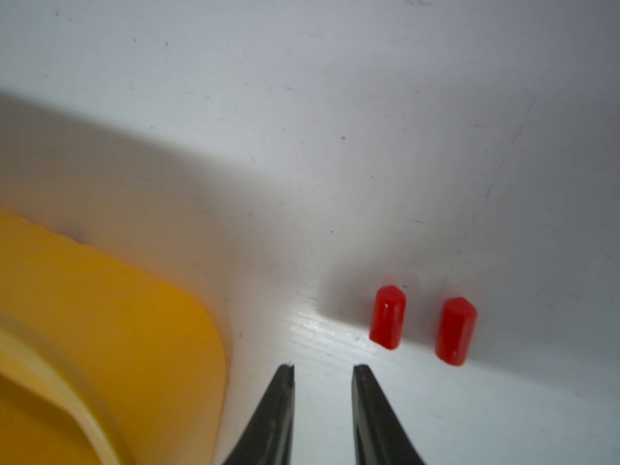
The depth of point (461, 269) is 10 cm.
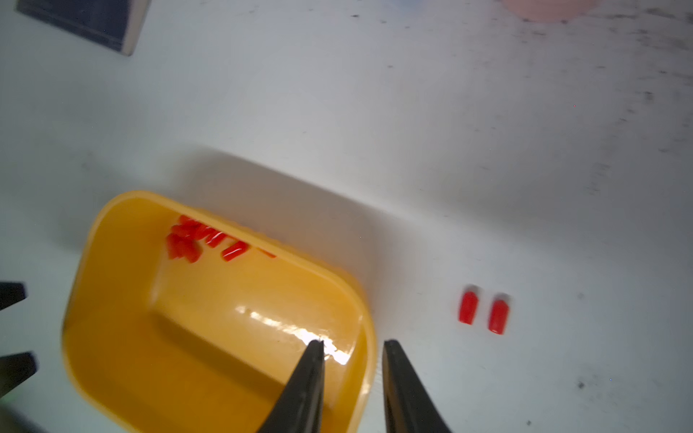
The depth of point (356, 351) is 21 cm.
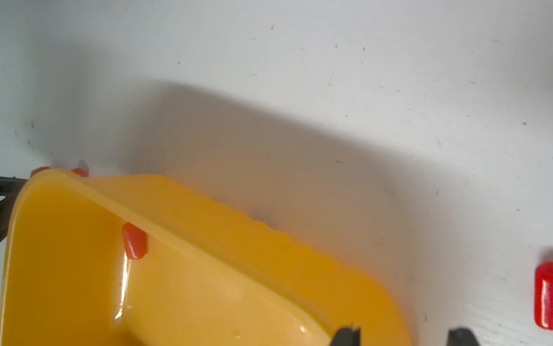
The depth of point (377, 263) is 21 cm.
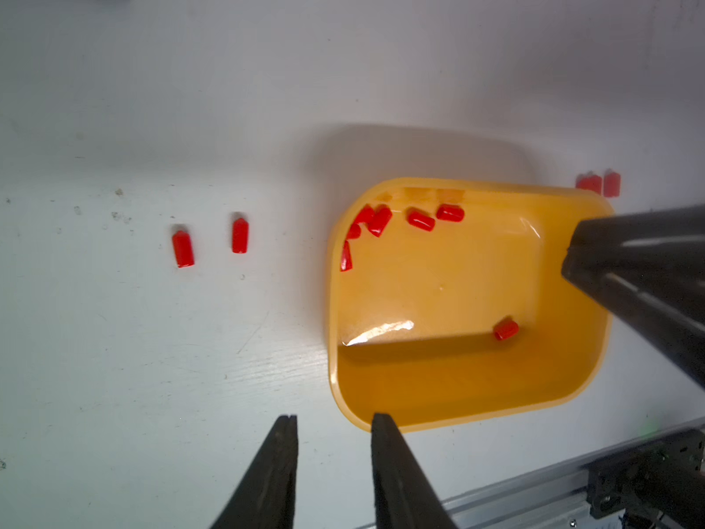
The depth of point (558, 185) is 31 cm.
